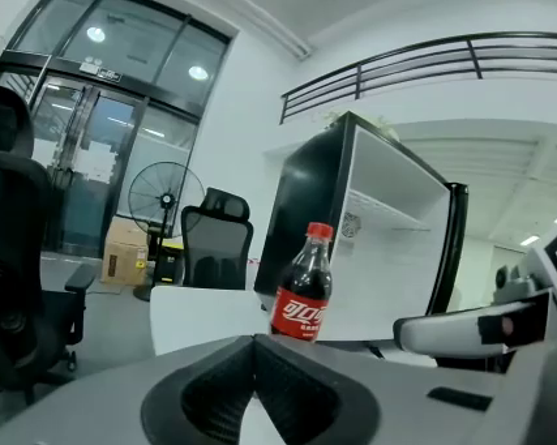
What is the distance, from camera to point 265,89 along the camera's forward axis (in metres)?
3.36

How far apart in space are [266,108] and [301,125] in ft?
3.04

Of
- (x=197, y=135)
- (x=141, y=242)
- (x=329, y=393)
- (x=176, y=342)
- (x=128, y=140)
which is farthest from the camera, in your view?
(x=197, y=135)

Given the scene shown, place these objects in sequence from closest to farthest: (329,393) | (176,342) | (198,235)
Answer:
(329,393), (176,342), (198,235)

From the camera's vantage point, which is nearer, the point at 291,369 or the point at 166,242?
the point at 291,369

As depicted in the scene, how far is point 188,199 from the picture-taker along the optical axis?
2798 mm

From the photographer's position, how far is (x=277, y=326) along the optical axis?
20.6 cm

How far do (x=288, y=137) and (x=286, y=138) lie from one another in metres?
0.07

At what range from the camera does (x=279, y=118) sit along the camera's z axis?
142.74 inches

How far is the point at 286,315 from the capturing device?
203 mm

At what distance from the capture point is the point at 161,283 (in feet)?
7.23

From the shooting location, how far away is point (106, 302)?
1.33 meters

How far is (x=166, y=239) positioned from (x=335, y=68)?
3.84 metres

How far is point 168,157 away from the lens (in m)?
2.72

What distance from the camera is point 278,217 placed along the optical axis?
0.60 metres

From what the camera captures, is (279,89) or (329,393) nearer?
(329,393)

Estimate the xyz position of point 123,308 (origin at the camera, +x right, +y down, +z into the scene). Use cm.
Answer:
(-141.9, 77.8, 137.3)

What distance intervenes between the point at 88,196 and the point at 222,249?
8.038 ft

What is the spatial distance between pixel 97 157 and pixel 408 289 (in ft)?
11.21

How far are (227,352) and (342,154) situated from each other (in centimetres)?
36.3

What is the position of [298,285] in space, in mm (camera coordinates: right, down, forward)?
(22, 68, 208)

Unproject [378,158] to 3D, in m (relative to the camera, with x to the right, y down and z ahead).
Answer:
(0.234, -0.151, 0.437)

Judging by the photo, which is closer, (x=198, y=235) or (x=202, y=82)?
(x=198, y=235)
